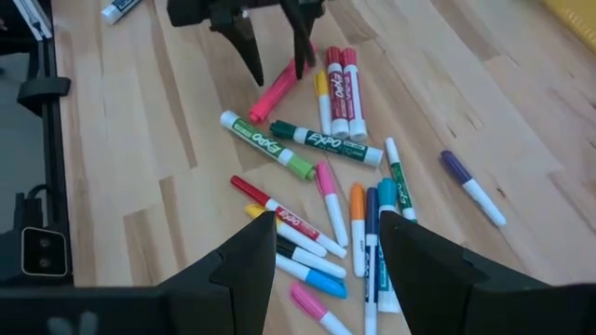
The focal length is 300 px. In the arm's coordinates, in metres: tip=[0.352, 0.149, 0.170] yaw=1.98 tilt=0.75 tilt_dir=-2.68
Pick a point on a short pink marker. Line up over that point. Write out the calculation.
Short pink marker: at (286, 80)
Spot straight below the gripper: (319, 263)
Gap right in the image: about -0.034 m
Gap up in the image: about 0.204 m
Image right, in the arm's axes = (cos(yaw), sin(yaw)) = (cos(1.98), sin(1.98)) = (-0.398, 0.917)
Image up, in the arm's axes = (-sin(yaw), cos(yaw)) = (-0.917, -0.398)
Move = gap right * image right + gap up * image up = -0.034 * (-0.398, 0.917) + 0.204 * (-0.917, -0.398) = (-0.174, -0.112) m
Goal = tip + move = (0.352, 0.149) + (-0.174, -0.112) = (0.178, 0.037) m
Distance to move = sqrt((-0.174)^2 + (-0.112)^2) = 0.207 m
Already lined up (within 0.02 m)? 0.207 >= 0.02, so no
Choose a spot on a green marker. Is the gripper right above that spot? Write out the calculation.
Green marker: at (303, 168)
Spot straight below the gripper: (319, 263)
Gap right in the image: about -0.014 m
Gap up in the image: about 0.092 m
Image right, in the arm's axes = (cos(yaw), sin(yaw)) = (cos(1.98), sin(1.98)) = (-0.398, 0.917)
Image up, in the arm's axes = (-sin(yaw), cos(yaw)) = (-0.917, -0.398)
Move = gap right * image right + gap up * image up = -0.014 * (-0.398, 0.917) + 0.092 * (-0.917, -0.398) = (-0.079, -0.049) m
Goal = tip + move = (0.352, 0.149) + (-0.079, -0.049) = (0.273, 0.100) m
Distance to move = sqrt((-0.079)^2 + (-0.049)^2) = 0.093 m
Lined up (within 0.02 m)? 0.093 >= 0.02, so no
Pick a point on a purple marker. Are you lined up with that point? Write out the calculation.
Purple marker: at (456, 167)
Spot straight below the gripper: (319, 263)
Gap right in the image: about 0.140 m
Gap up in the image: about 0.092 m
Image right, in the arm's axes = (cos(yaw), sin(yaw)) = (cos(1.98), sin(1.98)) = (-0.398, 0.917)
Image up, in the arm's axes = (-sin(yaw), cos(yaw)) = (-0.917, -0.398)
Move = gap right * image right + gap up * image up = 0.140 * (-0.398, 0.917) + 0.092 * (-0.917, -0.398) = (-0.140, 0.092) m
Goal = tip + move = (0.352, 0.149) + (-0.140, 0.092) = (0.212, 0.241) m
Distance to move = sqrt((-0.140)^2 + 0.092^2) = 0.168 m
Lined up (within 0.02 m)? 0.168 >= 0.02, so no
